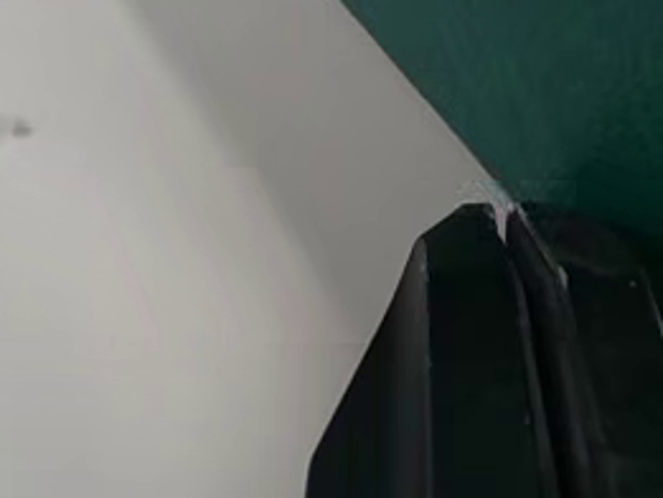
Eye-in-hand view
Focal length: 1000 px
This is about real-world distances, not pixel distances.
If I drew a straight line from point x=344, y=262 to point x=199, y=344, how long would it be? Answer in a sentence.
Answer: The estimated distance from point x=199, y=344 to point x=344, y=262 is 1.8 cm.
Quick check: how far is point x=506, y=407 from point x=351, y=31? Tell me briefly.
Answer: Straight-line distance, point x=506, y=407 to point x=351, y=31: 7.2 cm.
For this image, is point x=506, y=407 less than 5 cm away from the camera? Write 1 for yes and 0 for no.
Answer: 0
